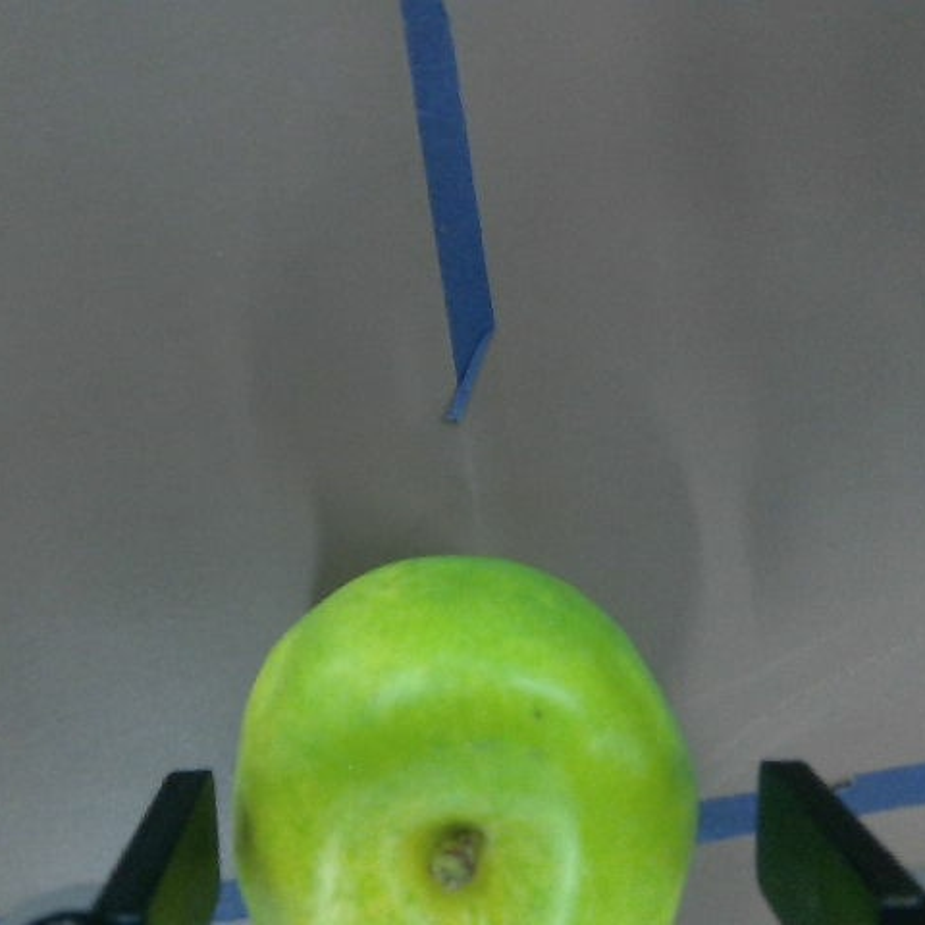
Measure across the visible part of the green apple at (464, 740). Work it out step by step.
Actual span ≈ 8.1 cm
Edge pixels: (241, 740), (683, 740)
Span in pixels = 683 − 241 = 442 px
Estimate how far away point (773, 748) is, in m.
0.199
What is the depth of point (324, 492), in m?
0.192
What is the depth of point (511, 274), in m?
0.189
